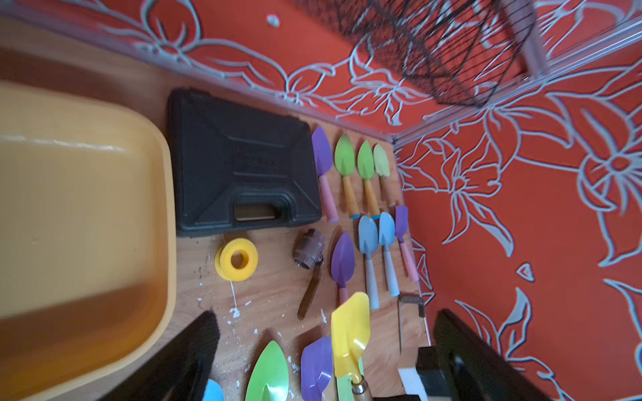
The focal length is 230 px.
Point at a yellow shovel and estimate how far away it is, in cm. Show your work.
Position in the image: (351, 316)
Opposite edges: (332, 347), (366, 346)
Size in pixels = sqrt((366 - 332)^2 + (347 - 346)^2) = 34 px
Actual size: about 4.8 cm
Distance from the camera = focal length * actual size / size in pixels = 230 * 4.8 / 34 = 32.5 cm
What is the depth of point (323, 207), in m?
0.501
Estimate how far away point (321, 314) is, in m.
0.440
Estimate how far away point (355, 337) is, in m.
0.307
